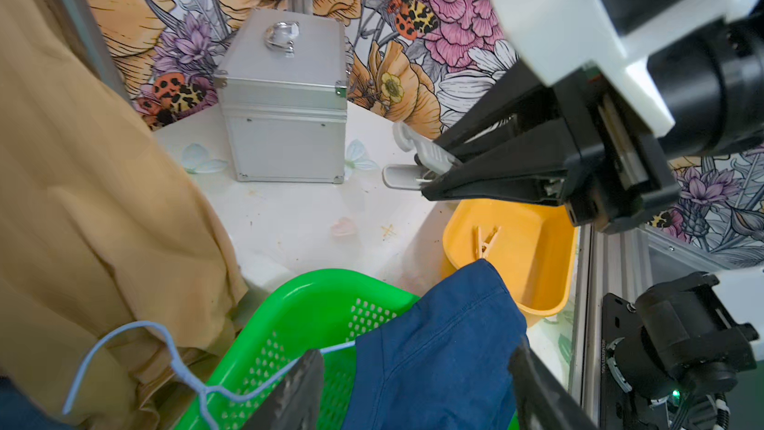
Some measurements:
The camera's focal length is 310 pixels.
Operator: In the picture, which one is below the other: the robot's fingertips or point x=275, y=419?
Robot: Point x=275, y=419
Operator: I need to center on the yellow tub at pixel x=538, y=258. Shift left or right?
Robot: Right
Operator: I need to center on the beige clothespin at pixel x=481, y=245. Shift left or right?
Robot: Right
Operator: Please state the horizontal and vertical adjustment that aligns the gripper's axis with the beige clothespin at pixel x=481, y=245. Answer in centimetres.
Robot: Right by 9.0 cm, then down by 19.1 cm
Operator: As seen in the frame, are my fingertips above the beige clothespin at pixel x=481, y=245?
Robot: No
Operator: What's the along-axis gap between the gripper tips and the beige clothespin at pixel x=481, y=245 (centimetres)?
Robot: ~32.1 cm
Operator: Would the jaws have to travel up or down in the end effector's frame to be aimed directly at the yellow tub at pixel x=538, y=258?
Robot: Down
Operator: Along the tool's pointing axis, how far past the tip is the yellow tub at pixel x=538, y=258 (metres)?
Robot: ~0.327 m
